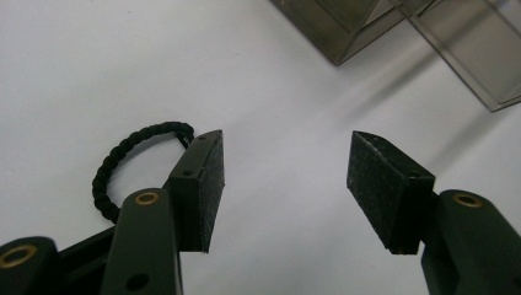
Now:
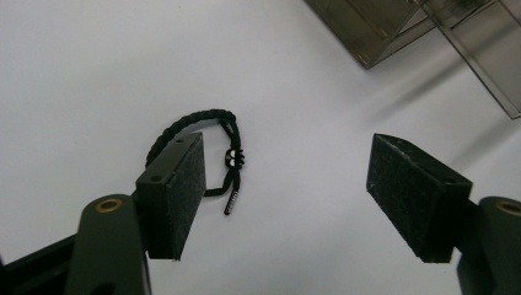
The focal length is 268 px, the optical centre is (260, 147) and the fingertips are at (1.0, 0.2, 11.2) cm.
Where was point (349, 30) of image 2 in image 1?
[315, 25]
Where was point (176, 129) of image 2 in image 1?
[125, 147]
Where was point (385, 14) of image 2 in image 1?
[348, 4]
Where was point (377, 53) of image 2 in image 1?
[346, 48]
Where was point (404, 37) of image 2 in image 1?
[373, 29]
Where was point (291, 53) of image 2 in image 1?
[257, 54]
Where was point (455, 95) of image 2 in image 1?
[431, 89]
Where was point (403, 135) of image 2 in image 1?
[381, 133]
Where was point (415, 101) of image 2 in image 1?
[391, 97]
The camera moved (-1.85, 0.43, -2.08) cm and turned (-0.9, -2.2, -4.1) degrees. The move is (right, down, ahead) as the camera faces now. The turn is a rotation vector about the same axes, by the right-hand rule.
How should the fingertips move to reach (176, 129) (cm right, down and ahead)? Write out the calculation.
In image 1: (125, 147)
Lens distortion: small
Corrected for the turn = (125, 147) rotated by (0.9, 2.2, 4.1) degrees = (138, 134)
Disparity in x = 138 - 176 = -38 px
Pixels from centre = 138 - 260 = -122 px
Depth = (focal length * move right - pixels from centre * move ahead) / disparity = (268 * (-1.85) - (-122) * (-2.08)) / (-38) = (-495.8 - 253.76) / (-38) = -749.56 / (-38) = 19.7 cm
Right of the camera = (x - centre x) * depth / focal length = (176 - 260) * 19.7 / 268 = -6.2 cm
Down from the camera = (y - centre y) * depth / focal length = (129 - 147) * 19.7 / 268 = -1.3 cm
From the fingertips = (right, down, depth) - fingertips = (-6.2, -1.3, 19.7) - (1.0, 0.2, 11.2) = (-7.2, -1.5, 8.5) cm
Is that point where the fingertips would close? no
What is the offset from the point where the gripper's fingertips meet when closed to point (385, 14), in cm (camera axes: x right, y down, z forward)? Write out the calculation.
In image 1: (348, 4)
Lens distortion: small
Corrected for the turn = (348, 4) rotated by (0.9, 2.2, 4.1) degrees = (371, 4)
Disparity in x = 371 - 385 = -14 px
Pixels from centre = 371 - 260 = 111 px
Depth = (focal length * move right - pixels from centre * move ahead) / disparity = (268 * (-1.85) - 111 * (-2.08)) / (-14) = (-495.8 - (-230.88)) / (-14) = -264.92 / (-14) = 18.9 cm
Right of the camera = (x - centre x) * depth / focal length = (385 - 260) * 18.9 / 268 = 8.8 cm
Down from the camera = (y - centre y) * depth / focal length = (14 - 147) * 18.9 / 268 = -9.4 cm
From the fingertips = (right, down, depth) - fingertips = (8.8, -9.4, 18.9) - (1.0, 0.2, 11.2) = (7.8, -9.6, 7.7) cm
Is that point where the fingertips would close? no
